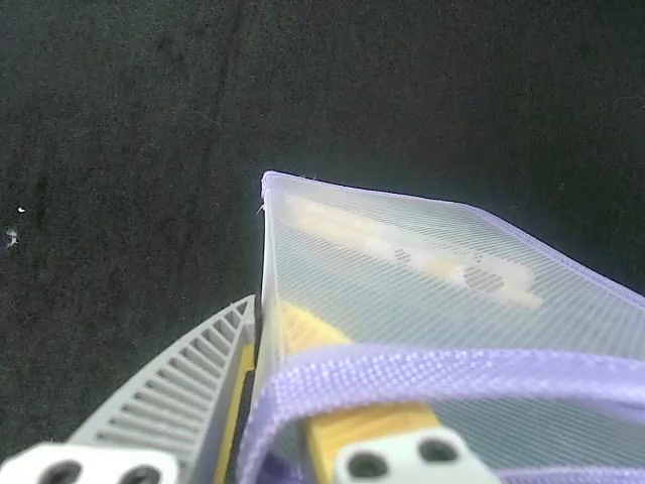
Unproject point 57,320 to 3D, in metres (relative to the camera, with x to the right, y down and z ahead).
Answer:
(-0.138, 0.046, 0.251)

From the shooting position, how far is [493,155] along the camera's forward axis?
25.7cm

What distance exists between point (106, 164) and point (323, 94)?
0.401 feet

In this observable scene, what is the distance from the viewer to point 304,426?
0.277 ft

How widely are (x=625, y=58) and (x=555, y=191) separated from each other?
0.272 feet

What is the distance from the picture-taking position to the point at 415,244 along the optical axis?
22.0cm

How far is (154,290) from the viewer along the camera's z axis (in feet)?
0.827

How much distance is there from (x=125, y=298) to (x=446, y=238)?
174 millimetres

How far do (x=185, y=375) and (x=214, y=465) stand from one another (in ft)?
0.060

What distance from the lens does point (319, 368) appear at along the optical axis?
3.39 inches

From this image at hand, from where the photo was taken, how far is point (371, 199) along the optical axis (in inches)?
9.79

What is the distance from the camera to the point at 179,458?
7.7 cm

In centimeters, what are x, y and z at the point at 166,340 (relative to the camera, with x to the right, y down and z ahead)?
(-8.0, 5.8, 25.4)

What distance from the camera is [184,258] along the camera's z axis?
9.91 inches

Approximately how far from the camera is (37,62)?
240mm

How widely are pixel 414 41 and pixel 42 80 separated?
0.650 feet

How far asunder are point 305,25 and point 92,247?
0.165m

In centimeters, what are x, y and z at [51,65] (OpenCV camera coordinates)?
(-13.6, -8.9, 24.0)
